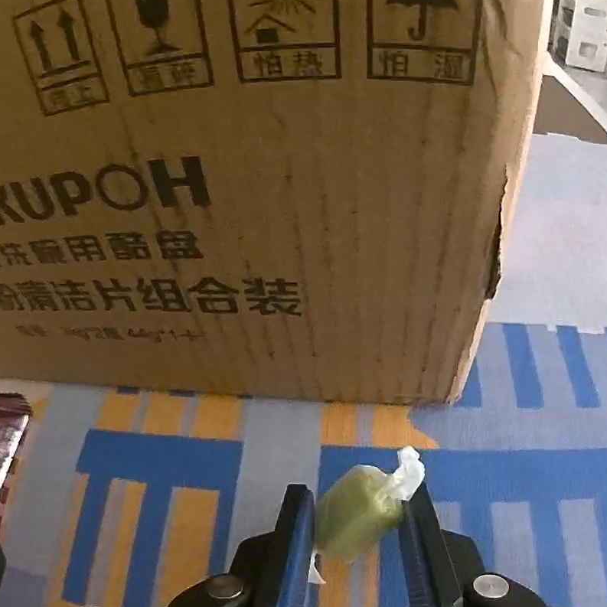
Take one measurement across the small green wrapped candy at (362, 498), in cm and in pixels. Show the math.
Physical size: about 1.9 cm
Opposite edges: (340, 475), (392, 529)
Size in the image = sqrt((392 - 340)^2 + (529 - 475)^2) = 75 px
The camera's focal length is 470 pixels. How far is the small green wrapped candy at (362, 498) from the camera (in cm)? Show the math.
Depth = focal length * physical size / size in the image = 470 * 1.9 / 75 = 11.9 cm
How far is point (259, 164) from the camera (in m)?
0.080
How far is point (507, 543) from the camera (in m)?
0.128
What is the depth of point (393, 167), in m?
0.079
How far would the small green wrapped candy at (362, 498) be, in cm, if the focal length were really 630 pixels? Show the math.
Depth = focal length * physical size / size in the image = 630 * 1.9 / 75 = 16.0 cm
